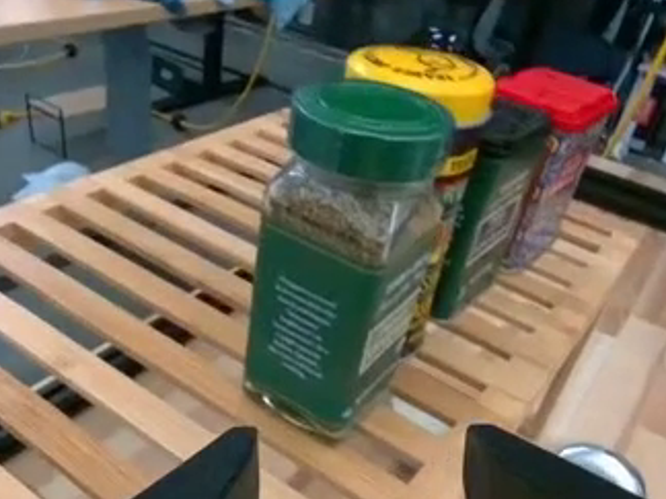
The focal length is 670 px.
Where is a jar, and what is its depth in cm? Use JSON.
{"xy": [350, 212], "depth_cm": 17.8}
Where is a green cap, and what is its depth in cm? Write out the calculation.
Pixel: (368, 128)
Edge pixels: (289, 121), (449, 141)
Span in the image = sqrt((449 - 289)**2 + (141 - 121)**2) = 161 px
Actual span ~ 4.2 cm
Depth = focal length * actual span / span in the image = 670 * 4.2 / 161 = 17.5 cm
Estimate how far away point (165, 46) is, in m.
2.96
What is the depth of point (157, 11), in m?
1.14
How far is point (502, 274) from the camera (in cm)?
33.4
